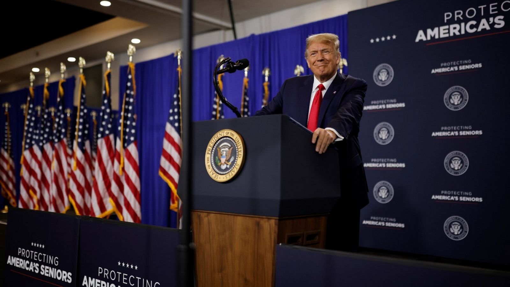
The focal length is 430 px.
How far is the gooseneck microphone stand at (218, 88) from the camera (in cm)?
171.7
